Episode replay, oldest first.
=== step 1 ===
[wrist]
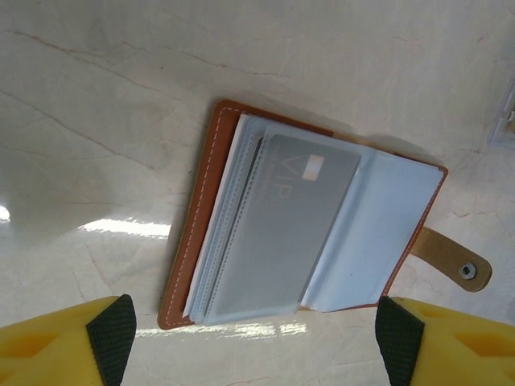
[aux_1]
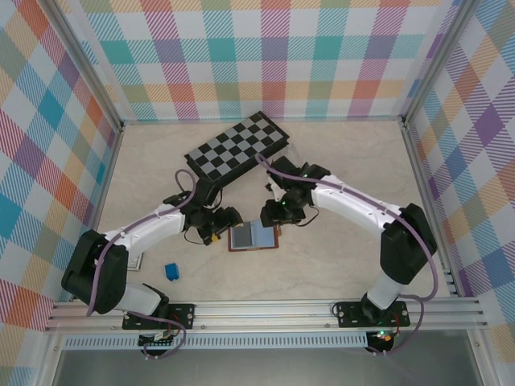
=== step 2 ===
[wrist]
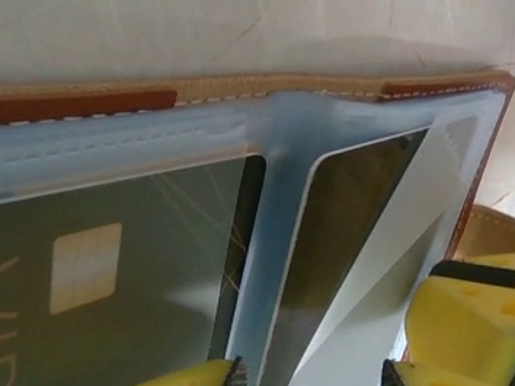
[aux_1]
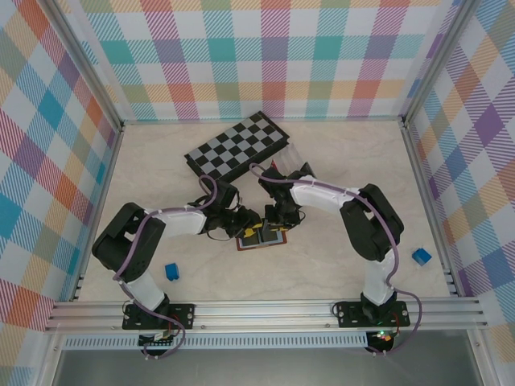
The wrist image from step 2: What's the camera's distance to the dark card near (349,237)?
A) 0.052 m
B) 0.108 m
B
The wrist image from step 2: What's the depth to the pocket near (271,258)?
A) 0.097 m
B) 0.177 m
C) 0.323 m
A
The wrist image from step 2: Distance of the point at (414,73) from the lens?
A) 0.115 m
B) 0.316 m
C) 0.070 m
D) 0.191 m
A
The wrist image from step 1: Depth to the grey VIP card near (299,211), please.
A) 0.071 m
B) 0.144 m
B
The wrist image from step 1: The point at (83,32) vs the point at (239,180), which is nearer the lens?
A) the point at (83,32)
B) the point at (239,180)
A
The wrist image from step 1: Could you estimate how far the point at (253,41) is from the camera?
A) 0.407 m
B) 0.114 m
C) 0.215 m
B
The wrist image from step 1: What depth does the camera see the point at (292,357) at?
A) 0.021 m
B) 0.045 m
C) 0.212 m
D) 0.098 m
C
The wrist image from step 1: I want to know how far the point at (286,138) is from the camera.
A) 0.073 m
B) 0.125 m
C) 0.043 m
B
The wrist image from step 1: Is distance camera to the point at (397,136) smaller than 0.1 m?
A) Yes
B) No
B
